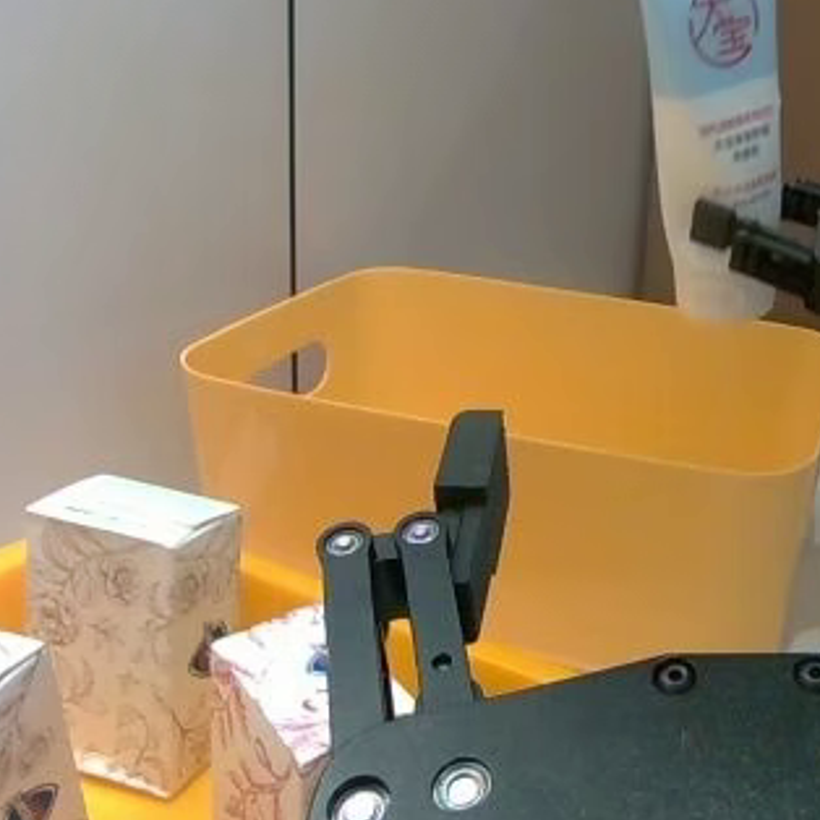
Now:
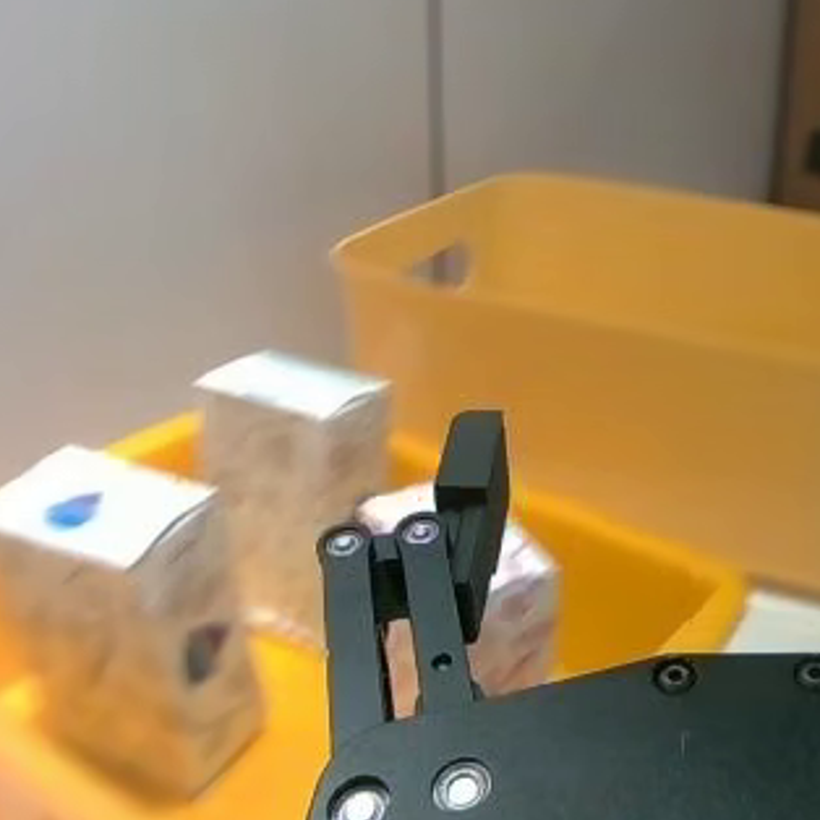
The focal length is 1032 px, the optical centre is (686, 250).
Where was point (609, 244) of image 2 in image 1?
[471, 340]
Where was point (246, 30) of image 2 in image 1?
[87, 132]
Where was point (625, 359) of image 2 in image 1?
hidden
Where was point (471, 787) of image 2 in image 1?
on the gripper
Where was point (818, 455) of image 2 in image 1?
[685, 558]
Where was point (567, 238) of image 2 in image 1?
[428, 335]
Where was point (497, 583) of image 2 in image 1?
hidden
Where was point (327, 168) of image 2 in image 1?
[174, 271]
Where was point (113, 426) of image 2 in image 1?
out of view
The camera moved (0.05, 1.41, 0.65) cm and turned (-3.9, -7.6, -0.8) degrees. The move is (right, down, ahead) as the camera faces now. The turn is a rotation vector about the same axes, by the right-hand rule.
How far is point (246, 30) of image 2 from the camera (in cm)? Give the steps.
In image 1: (87, 132)
Lens distortion: small
Without the rotation = (87, 132) rotated by (3.9, 7.6, 0.8) degrees = (255, 63)
Parallax in y = 63 - 30 = 33 px
Pixels from centre = 63 - 250 = -187 px
Depth = (focal length * move down - pixels from centre * move ahead) / parallax = (1032 * 1.41 - (-187) * 0.65) / 33 = (1455.12 - (-121.55)) / 33 = 1576.67 / 33 = 47.8 cm
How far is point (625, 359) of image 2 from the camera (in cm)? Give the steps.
In image 1: hidden, so can't triangulate
Depth by eye ≈ 43.1 cm
